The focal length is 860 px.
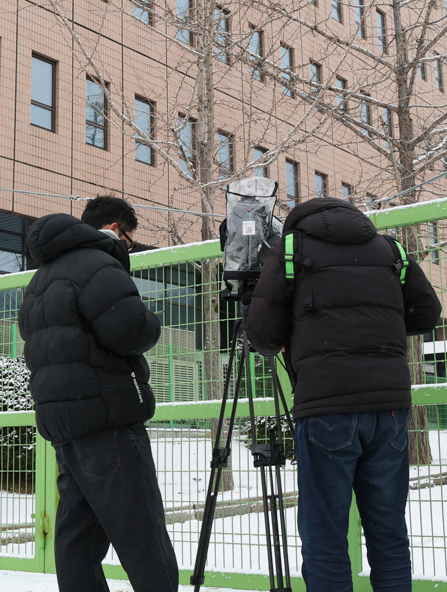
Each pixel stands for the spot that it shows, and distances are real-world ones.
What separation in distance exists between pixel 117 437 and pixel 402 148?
32.1 ft

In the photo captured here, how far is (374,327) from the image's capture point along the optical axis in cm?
339

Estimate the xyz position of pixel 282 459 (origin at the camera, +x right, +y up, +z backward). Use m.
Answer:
(0.26, -0.73, -3.87)

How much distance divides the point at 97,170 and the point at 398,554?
20.4 metres

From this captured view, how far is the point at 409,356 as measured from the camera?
4.60 m

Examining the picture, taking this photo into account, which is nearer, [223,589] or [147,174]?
[223,589]

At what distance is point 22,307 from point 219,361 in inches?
59.6

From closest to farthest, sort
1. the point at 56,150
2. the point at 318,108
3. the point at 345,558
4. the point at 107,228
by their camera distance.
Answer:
the point at 345,558 < the point at 107,228 < the point at 318,108 < the point at 56,150

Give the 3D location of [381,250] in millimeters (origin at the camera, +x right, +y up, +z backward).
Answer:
(644, 185, -3505)

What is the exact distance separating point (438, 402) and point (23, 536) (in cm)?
314

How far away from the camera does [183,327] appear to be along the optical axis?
5285 millimetres

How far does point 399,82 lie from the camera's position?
490 inches

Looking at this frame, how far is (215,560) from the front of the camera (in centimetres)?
529

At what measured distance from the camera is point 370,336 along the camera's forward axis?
3373mm

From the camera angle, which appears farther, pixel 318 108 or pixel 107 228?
pixel 318 108

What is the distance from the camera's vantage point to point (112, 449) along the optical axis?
3632mm

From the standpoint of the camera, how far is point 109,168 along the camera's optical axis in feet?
75.6

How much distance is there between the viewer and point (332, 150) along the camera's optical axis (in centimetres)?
2878

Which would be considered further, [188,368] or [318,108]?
[318,108]

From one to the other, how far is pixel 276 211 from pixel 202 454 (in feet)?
36.9

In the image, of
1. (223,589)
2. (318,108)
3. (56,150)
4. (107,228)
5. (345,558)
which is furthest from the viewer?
(56,150)

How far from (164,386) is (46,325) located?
183 cm

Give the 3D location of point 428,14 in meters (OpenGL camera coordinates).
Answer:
(3.00, 4.12, -12.39)
